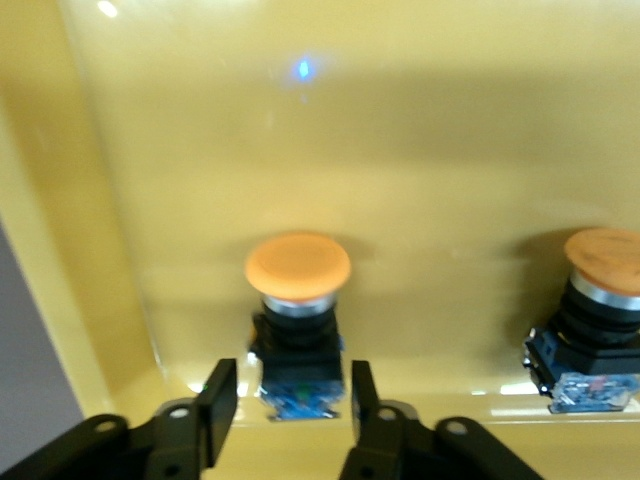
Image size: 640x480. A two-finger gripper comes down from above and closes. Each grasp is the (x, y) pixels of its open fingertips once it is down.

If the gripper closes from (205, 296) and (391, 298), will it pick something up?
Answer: Yes

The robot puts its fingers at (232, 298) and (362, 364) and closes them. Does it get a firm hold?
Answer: Yes

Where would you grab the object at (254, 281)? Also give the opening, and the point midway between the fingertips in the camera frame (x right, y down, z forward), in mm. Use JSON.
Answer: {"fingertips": [[227, 321], [367, 323]], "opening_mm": 62, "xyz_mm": [-11, 36, 171]}

